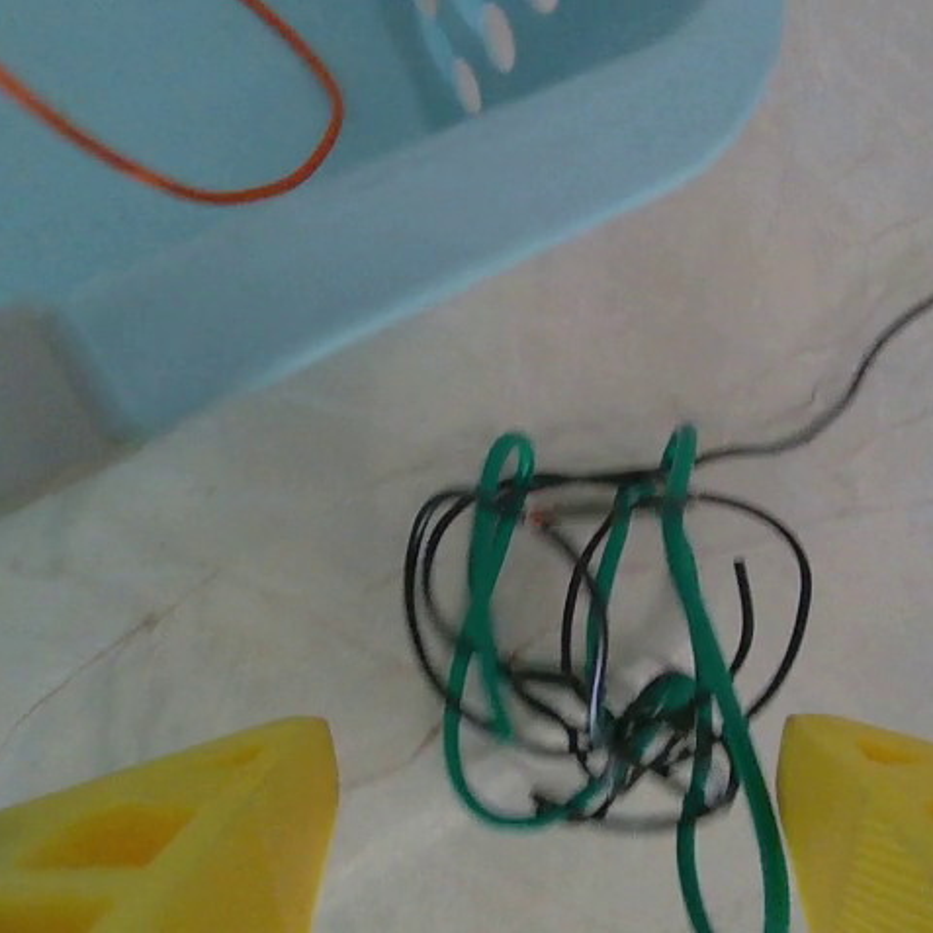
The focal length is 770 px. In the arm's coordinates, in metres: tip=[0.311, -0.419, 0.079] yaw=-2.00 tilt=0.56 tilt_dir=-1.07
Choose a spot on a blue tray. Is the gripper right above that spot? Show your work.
Blue tray: pixel (425, 210)
Spot straight below the gripper: (452, 649)
Error right in the picture ≈ -0.021 m
Error up in the picture ≈ 0.055 m
Picture right, in the arm's axes = (cos(yaw), sin(yaw)) = (cos(-2.00), sin(-2.00)) = (-0.416, -0.909)
Picture up, in the arm's axes = (-sin(yaw), cos(yaw)) = (0.909, -0.416)
Move = error right × picture right + error up × picture up = -0.021 × (-0.416, -0.909) + 0.055 × (0.909, -0.416) = (0.059, -0.004) m
Goal = tip + move = (0.311, -0.419) + (0.059, -0.004) = (0.370, -0.423) m
Length of the move = √(0.059² + (-0.004)²) = 0.059 m
Lined up (within 0.02 m)? 0.059 ≥ 0.02, so no
